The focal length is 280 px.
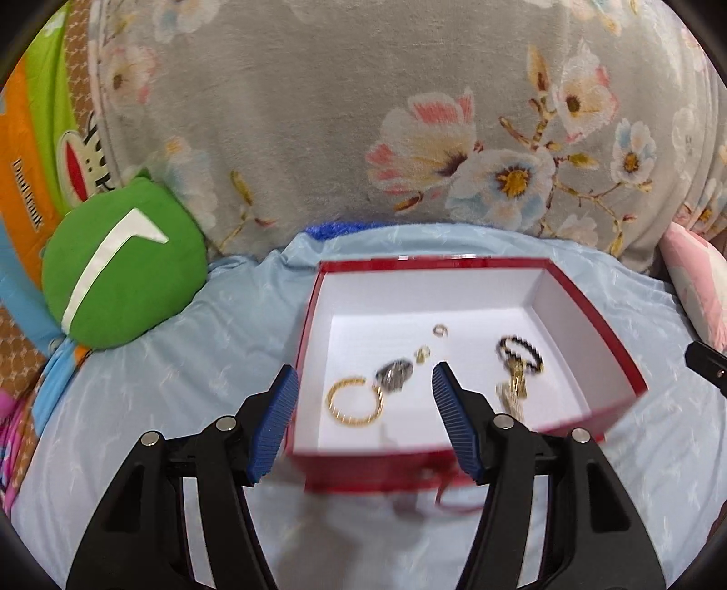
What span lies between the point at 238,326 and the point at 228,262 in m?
0.195

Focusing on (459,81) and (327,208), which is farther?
(327,208)

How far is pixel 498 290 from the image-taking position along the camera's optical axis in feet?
1.215

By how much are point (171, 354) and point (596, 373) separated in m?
0.564

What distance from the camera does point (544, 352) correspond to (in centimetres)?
31.4

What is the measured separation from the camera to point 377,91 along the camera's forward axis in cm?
32.2

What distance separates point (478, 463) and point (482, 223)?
499 millimetres

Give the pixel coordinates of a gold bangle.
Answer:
(356, 402)

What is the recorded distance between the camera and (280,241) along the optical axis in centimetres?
50.3

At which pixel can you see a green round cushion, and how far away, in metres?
[123,268], 0.335 metres

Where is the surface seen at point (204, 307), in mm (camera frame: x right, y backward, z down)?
(-261, -406, 22)

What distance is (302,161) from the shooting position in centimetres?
40.5

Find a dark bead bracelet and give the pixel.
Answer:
(520, 352)

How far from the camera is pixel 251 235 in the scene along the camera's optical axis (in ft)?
1.619

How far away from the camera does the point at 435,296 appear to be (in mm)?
375

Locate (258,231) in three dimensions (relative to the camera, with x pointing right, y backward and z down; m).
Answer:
(-0.197, -0.488, -0.118)

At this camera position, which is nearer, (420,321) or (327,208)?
(420,321)

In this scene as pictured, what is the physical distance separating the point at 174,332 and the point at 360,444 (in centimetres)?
33.8

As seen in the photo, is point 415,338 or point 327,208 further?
point 327,208

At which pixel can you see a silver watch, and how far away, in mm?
[394,373], 295 mm

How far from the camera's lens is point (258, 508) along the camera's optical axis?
18.2cm

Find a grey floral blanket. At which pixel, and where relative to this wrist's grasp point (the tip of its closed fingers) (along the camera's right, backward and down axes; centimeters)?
(409, 114), offset (6.8, -21.7, -30.1)
